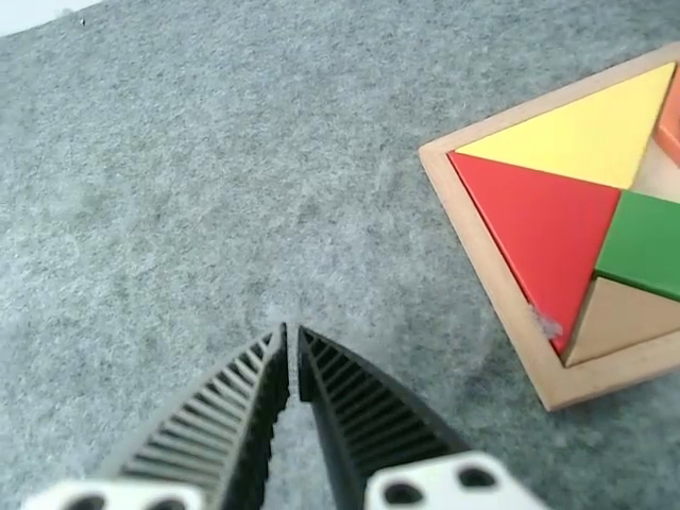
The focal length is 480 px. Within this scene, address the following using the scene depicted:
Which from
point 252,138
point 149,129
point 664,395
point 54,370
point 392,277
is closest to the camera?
point 664,395

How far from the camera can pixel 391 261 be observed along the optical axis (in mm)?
202

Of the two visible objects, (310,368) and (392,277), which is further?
(392,277)

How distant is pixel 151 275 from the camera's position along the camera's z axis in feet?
0.78

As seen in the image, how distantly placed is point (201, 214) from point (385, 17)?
0.16 metres

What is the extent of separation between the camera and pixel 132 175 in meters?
0.28

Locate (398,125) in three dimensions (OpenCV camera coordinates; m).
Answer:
(0.030, -0.064, 0.237)

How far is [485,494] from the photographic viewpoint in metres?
0.07

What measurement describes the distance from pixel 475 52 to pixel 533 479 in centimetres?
19.9

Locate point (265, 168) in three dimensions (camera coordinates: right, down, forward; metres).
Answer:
(-0.038, -0.046, 0.250)

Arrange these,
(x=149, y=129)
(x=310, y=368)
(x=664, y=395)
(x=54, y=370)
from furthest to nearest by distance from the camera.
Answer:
1. (x=149, y=129)
2. (x=54, y=370)
3. (x=664, y=395)
4. (x=310, y=368)

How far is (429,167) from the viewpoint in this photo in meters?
0.21

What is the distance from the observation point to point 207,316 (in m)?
0.22

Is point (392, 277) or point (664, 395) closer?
point (664, 395)

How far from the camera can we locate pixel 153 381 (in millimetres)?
210

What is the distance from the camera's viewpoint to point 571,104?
20.2 cm

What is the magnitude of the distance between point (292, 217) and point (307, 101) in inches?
3.00

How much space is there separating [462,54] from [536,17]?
4.2 centimetres

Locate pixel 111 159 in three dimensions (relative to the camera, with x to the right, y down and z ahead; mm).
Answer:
(-138, -59, 293)

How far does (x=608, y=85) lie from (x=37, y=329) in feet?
0.95

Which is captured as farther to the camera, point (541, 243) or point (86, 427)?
point (86, 427)

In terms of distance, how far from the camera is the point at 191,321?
0.716 feet

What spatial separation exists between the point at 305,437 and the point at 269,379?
8.0 centimetres
